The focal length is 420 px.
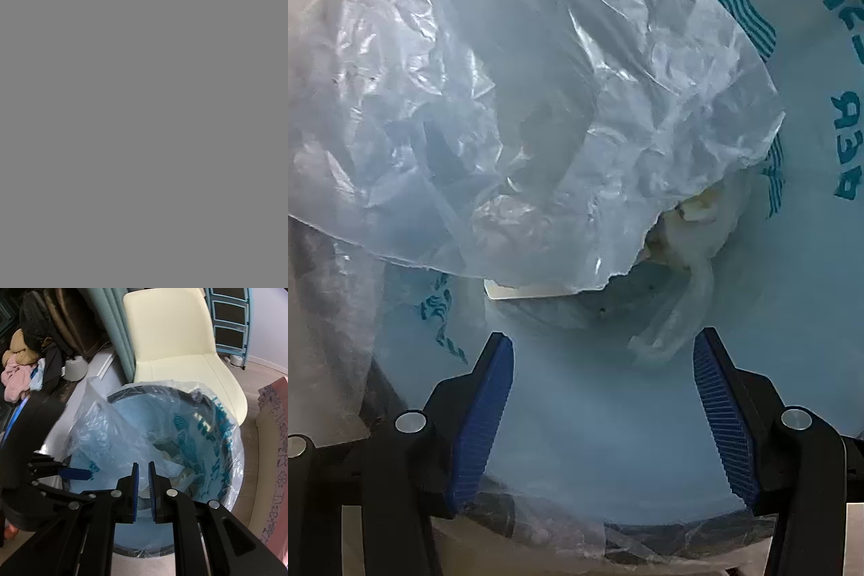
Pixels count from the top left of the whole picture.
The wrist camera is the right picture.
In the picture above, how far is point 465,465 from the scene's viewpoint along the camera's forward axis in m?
0.077

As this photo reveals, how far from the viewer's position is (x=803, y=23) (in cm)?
12.9

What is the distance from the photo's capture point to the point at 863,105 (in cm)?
14.3

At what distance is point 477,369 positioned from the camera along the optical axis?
0.101 m

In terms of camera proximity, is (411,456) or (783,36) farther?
(783,36)

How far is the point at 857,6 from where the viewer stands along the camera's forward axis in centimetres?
10.5

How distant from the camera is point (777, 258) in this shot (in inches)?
9.10

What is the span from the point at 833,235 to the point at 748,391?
0.146 metres

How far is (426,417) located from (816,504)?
74 millimetres

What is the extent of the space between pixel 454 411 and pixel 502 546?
0.067 meters

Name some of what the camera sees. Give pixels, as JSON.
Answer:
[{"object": "round trash bin", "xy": [844, 311]}, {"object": "clear liner", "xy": [497, 79]}]

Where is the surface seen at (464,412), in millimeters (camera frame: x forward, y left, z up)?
(86, 24, -27)

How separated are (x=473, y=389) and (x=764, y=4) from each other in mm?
175

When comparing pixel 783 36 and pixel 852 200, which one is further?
pixel 852 200

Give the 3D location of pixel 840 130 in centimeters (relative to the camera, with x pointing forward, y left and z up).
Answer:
(16.6, -12.9, 7.4)

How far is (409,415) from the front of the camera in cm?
8.1

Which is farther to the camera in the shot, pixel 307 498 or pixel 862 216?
pixel 862 216

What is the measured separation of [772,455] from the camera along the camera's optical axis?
7.1cm
